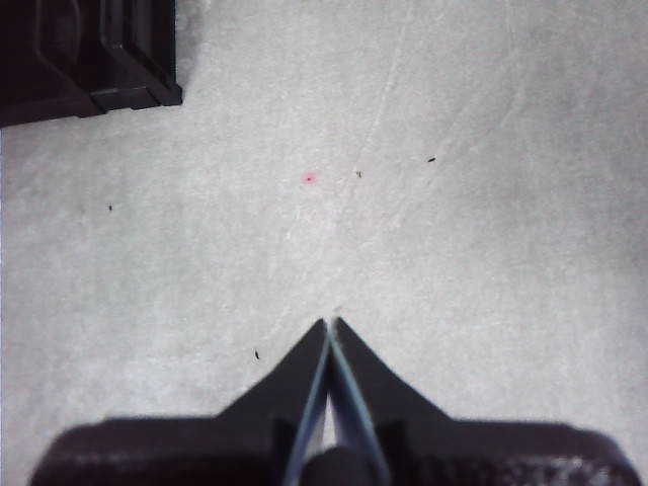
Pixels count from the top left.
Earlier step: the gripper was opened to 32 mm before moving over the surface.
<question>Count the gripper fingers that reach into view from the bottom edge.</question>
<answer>Two fingers</answer>
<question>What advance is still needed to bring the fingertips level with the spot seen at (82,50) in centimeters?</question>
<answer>28.9 cm</answer>
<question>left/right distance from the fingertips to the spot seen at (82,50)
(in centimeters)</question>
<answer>left: 20.2 cm</answer>
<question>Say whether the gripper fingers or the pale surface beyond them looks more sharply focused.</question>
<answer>The pale surface</answer>
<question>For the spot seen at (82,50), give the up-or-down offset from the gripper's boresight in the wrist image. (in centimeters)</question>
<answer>up: 8.3 cm</answer>
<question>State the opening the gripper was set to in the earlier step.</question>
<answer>32 mm</answer>
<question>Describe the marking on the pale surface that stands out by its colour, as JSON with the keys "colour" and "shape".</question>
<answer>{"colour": "pinkish red", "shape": "small round spot"}</answer>
